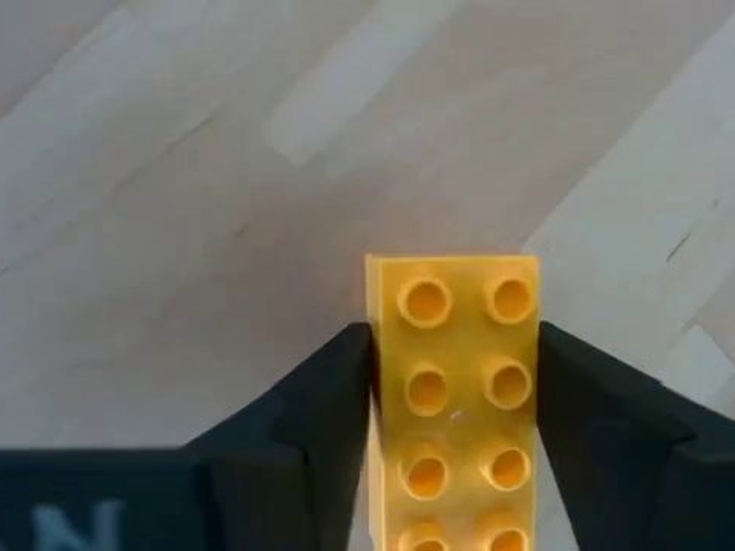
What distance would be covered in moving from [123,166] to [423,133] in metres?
0.063

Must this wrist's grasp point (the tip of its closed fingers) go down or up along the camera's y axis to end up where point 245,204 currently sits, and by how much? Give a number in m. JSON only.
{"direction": "up", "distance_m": 0.034}

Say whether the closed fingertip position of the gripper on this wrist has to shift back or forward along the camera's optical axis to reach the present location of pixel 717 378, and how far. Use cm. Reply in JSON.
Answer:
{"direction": "forward", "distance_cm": 1.9}

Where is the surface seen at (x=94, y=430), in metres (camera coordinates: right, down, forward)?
(-0.057, 0.033, 0.108)

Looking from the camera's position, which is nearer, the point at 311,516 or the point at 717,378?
the point at 311,516

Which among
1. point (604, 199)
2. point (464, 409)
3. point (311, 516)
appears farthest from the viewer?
point (604, 199)

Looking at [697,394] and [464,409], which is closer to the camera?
[464,409]

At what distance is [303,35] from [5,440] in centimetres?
10.3

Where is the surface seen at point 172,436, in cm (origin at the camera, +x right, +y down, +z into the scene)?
(-4.2, 3.5, 11.0)

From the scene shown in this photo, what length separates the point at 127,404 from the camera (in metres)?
0.108

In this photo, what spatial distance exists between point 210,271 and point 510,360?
0.064m

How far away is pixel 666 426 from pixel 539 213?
0.064 meters

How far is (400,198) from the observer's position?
0.366 ft

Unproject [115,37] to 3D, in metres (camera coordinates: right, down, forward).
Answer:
(-0.050, -0.047, 0.101)

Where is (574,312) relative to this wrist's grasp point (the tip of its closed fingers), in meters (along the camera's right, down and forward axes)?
(0.034, -0.009, 0.011)

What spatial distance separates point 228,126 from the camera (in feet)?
0.346

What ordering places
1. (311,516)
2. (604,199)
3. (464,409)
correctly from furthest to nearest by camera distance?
(604,199)
(464,409)
(311,516)

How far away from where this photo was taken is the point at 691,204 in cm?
12.1

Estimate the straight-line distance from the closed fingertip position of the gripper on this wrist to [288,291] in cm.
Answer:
3.7

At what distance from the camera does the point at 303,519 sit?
68 mm

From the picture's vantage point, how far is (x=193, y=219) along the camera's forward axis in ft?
0.349

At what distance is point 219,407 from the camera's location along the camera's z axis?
0.363 feet

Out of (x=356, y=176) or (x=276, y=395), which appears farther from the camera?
(x=356, y=176)

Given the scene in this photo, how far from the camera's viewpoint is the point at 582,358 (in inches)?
3.39

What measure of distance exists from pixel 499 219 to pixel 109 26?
9.0cm

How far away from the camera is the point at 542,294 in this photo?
118 mm

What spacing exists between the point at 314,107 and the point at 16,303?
7.2 cm
